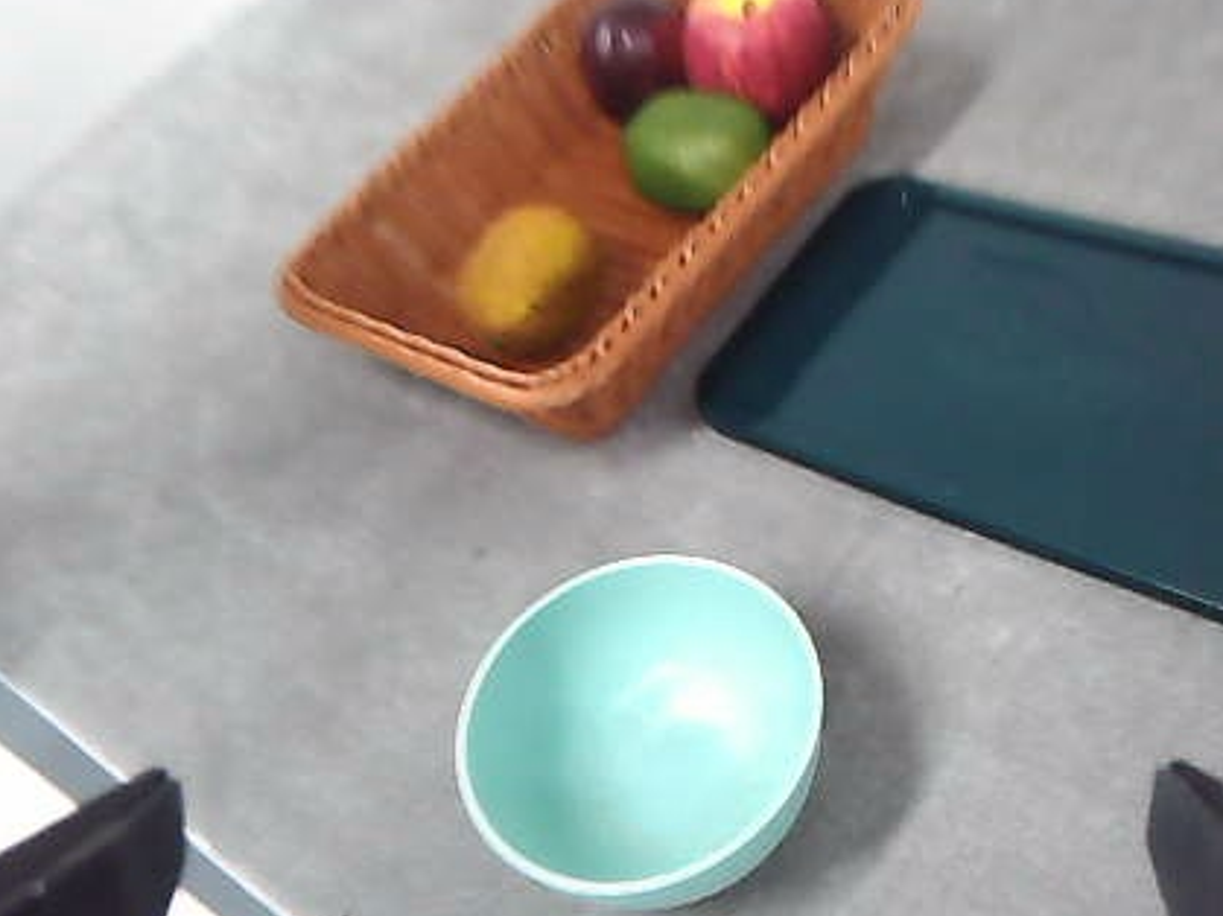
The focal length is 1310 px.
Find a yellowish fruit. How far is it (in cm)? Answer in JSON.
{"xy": [529, 272], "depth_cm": 57.0}
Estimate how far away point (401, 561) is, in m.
0.558
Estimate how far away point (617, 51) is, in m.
0.641
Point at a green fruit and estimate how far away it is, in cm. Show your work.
Pixel: (699, 147)
Edges: (642, 192), (735, 99)
Span in the image = sqrt((735 - 642)^2 + (192 - 99)^2) = 132 px
True span: about 6.0 cm
Depth = focal length * true span / span in the image = 1310 * 6.0 / 132 = 59.5 cm
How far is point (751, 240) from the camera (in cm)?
59.1
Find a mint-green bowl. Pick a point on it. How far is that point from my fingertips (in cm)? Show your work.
Where the fingertips would meet: pixel (675, 808), depth: about 12.3 cm
Mint-green bowl: pixel (643, 730), depth: about 46.0 cm
Ahead = object depth - fingertip depth = 46.0 - 12.3 = 33.7 cm
Right of the fingertips: about -0.9 cm
Down from the fingertips: about 5.4 cm
Straight-line distance = sqrt(ahead^2 + right^2 + down^2) = sqrt(33.7^2 + (-0.9)^2 + 5.4^2) = 34.1 cm
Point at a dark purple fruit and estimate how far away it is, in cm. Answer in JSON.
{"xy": [634, 51], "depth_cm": 63.7}
